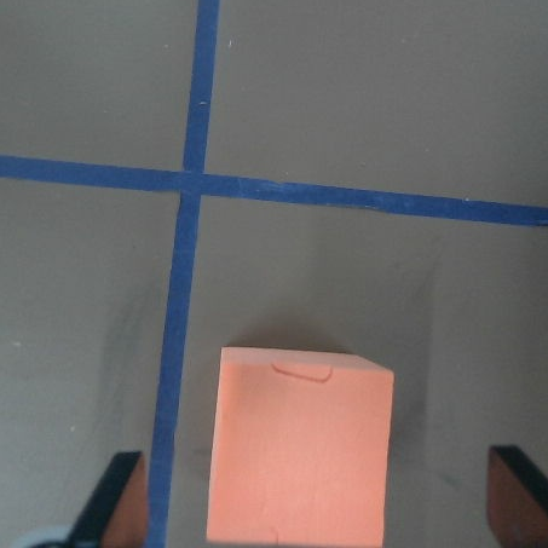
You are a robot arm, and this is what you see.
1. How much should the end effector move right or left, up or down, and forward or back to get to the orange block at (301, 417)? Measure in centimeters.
left 0.2 cm / up 0.1 cm / forward 3.0 cm
